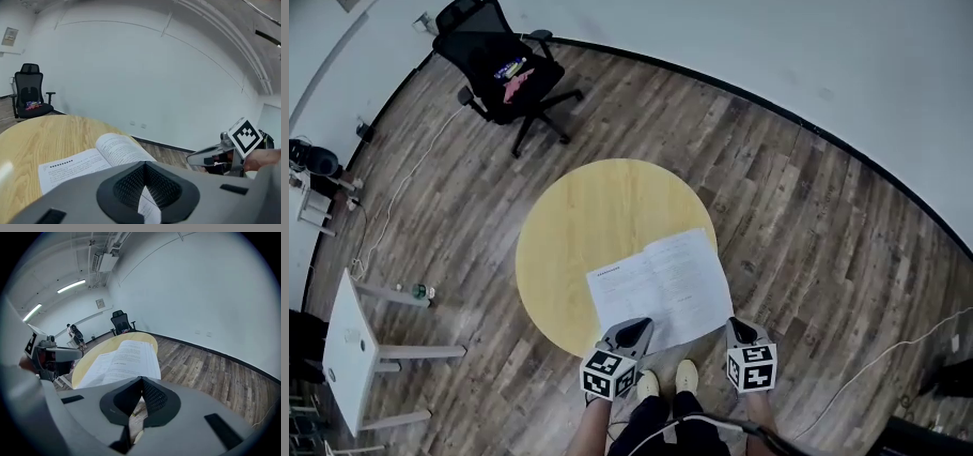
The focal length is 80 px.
closer one (the book seen at column 81, row 162, the surface at column 190, row 96) = book seen at column 81, row 162
the surface at column 165, row 58 / the book seen at column 81, row 162 distance (feet) = 5.6
sensor-to-surface at column 73, row 97 distance (feet) = 4.8
the surface at column 173, row 73 distance from lens (feet) = 4.6
camera depth of the surface at column 165, row 58 (feet) = 4.4
the surface at column 190, row 96 / the surface at column 148, row 92 distance (feet) = 2.8
line length the surface at column 173, row 73 to the surface at column 91, row 51 (feet) = 5.1
